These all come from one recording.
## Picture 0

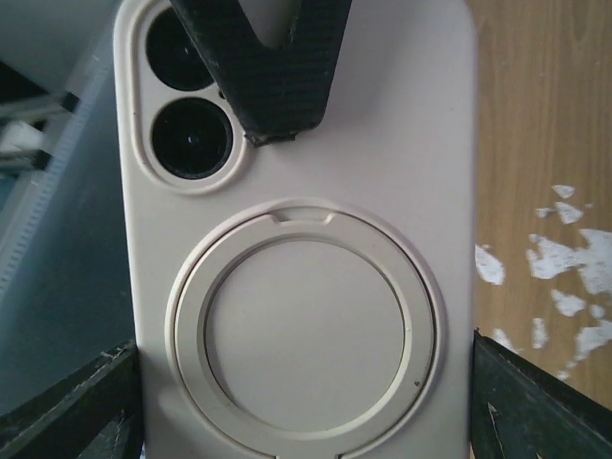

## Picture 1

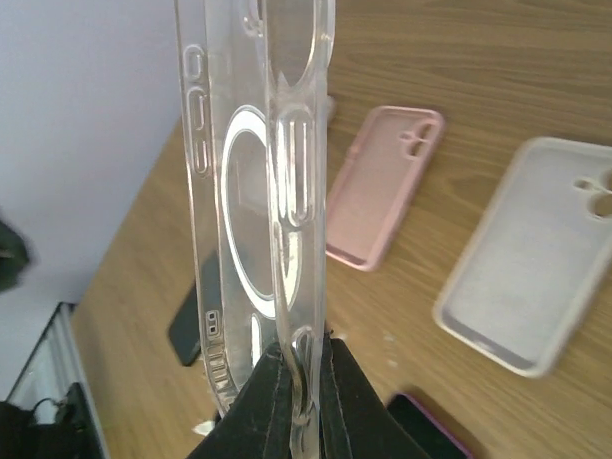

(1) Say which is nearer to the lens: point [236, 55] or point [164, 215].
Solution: point [236, 55]
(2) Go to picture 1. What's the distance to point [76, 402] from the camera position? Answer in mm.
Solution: about 574 millimeters
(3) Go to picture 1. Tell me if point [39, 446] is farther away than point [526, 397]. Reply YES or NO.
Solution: YES
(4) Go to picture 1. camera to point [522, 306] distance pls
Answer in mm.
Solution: about 249 millimeters
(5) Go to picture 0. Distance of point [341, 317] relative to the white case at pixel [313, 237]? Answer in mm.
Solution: about 18 millimeters
